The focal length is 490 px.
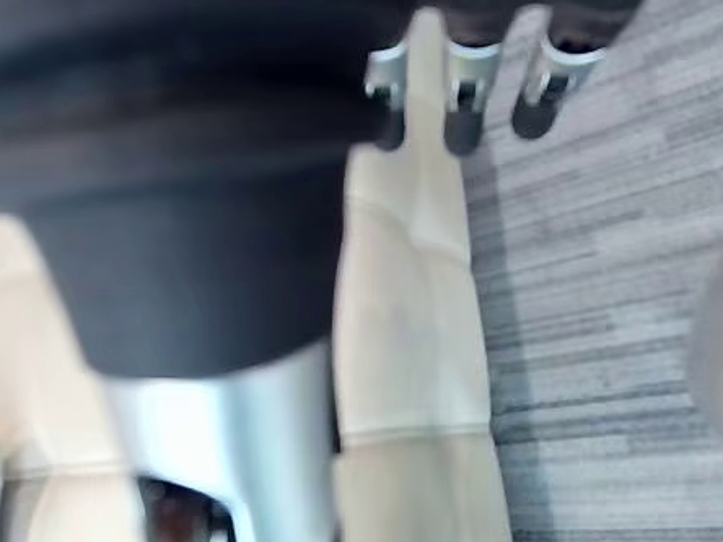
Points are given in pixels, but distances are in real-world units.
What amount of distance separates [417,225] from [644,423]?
35.0cm

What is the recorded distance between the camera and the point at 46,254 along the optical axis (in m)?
0.05

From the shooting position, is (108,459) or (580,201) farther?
(580,201)

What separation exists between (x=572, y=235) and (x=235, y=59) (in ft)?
2.22

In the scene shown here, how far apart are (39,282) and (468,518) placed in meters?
0.51

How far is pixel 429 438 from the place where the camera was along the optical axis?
0.46 m

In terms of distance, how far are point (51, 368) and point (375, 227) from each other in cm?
34.4

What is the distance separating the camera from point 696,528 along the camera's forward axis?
513 mm

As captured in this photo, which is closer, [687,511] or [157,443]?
[157,443]

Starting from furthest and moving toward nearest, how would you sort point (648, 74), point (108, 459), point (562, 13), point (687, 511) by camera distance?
point (648, 74)
point (687, 511)
point (108, 459)
point (562, 13)

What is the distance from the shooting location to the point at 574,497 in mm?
580

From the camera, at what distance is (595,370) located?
596mm

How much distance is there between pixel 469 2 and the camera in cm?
6.6

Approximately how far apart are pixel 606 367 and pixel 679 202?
223 millimetres

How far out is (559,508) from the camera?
1.921ft

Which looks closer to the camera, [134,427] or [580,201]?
[134,427]

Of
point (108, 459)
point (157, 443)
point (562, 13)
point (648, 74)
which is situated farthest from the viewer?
point (648, 74)

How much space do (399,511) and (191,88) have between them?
415 mm

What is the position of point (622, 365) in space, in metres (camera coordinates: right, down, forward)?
(0.316, 0.114, 0.580)

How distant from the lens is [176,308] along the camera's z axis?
0.05m

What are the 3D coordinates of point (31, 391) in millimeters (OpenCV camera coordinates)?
(-325, 119, 502)

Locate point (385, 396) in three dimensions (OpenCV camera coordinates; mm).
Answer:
(21, 109, 427)

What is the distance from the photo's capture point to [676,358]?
55.3 cm
